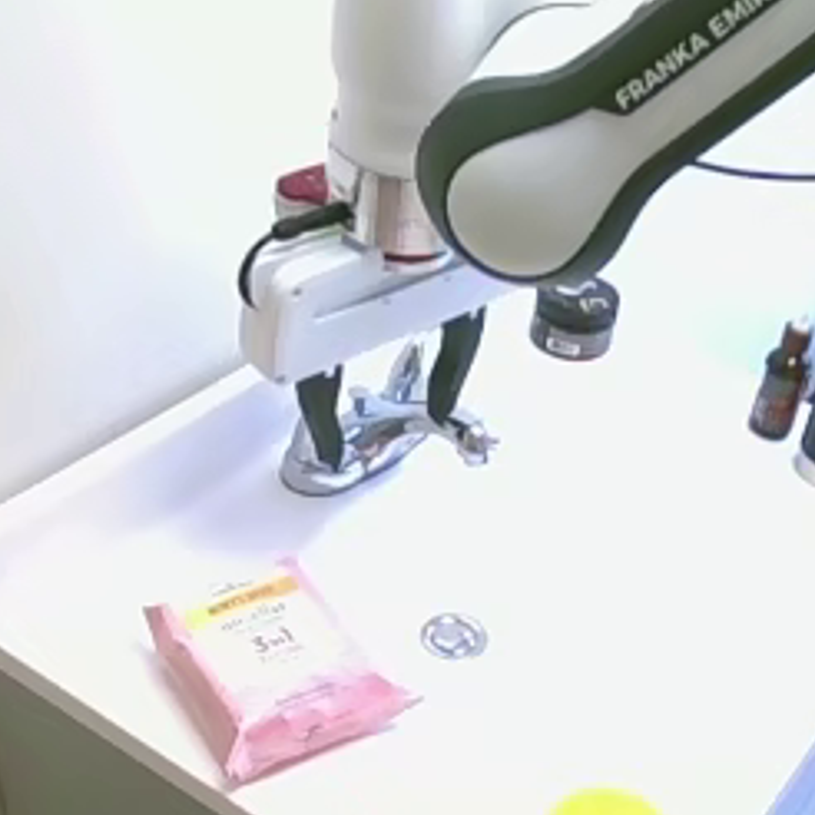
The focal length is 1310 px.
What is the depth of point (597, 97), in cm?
54.3
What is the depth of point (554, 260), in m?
0.592
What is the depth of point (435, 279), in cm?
77.5
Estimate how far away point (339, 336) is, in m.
0.754
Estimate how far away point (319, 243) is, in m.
0.714
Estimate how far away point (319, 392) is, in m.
0.789
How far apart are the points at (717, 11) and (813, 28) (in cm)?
3.8
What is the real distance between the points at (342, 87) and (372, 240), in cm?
8.0
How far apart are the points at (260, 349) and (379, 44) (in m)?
0.181
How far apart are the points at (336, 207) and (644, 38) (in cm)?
23.8
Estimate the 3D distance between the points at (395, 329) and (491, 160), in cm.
22.7
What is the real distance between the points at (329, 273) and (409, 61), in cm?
12.7
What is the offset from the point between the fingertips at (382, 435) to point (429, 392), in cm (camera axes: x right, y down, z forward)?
3.0, -3.1, 1.1
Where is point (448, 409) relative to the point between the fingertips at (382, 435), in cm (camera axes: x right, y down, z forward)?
4.4, -1.9, 0.9
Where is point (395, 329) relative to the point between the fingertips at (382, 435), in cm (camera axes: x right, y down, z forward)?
1.9, -5.1, -9.4
